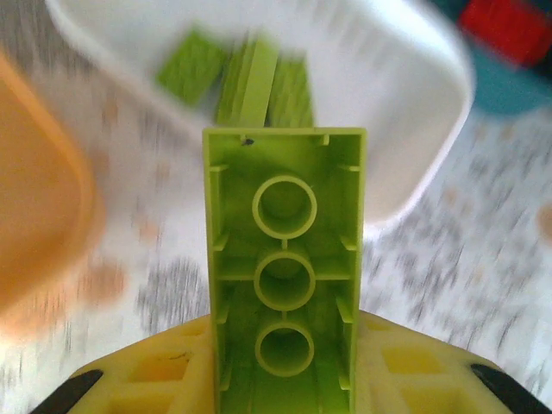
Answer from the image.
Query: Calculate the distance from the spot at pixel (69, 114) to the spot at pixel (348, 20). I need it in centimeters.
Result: 21.1 centimeters
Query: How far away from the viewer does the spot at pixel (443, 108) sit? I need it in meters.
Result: 0.226 meters
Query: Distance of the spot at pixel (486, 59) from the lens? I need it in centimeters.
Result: 22.5 centimeters
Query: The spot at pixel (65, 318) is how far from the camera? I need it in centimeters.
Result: 20.4 centimeters
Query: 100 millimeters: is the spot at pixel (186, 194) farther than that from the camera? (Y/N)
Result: Y
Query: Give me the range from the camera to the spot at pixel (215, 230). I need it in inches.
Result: 3.0 inches
